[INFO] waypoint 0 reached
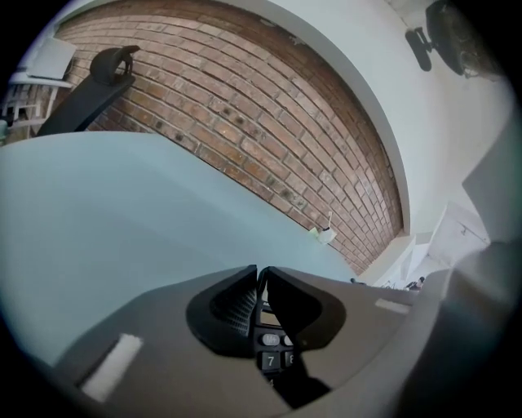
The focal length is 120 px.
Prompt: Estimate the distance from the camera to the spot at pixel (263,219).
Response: 36.8 cm.

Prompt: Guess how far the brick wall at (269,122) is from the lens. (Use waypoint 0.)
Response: 42.1 cm.

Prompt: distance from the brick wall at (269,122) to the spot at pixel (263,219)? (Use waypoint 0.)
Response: 36.9 cm.

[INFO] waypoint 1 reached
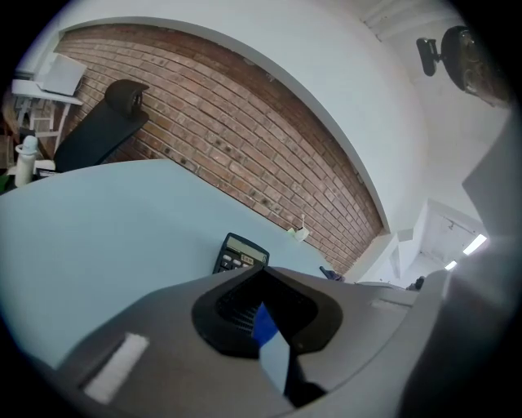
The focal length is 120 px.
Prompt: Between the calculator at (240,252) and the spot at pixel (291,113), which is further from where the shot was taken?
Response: The spot at pixel (291,113).

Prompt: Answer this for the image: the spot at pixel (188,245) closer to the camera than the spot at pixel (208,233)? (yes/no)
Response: Yes.

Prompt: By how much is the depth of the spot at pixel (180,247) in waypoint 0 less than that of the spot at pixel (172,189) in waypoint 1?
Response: 21.9 cm.

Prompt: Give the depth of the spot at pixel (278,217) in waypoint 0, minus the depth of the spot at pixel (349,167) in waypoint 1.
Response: -29.6 cm.

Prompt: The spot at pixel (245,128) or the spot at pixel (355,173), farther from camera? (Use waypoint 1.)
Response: The spot at pixel (355,173).

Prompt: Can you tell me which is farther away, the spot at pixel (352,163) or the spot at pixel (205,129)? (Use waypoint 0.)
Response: The spot at pixel (352,163).

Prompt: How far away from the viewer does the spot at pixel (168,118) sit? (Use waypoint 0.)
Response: 34.2 cm.

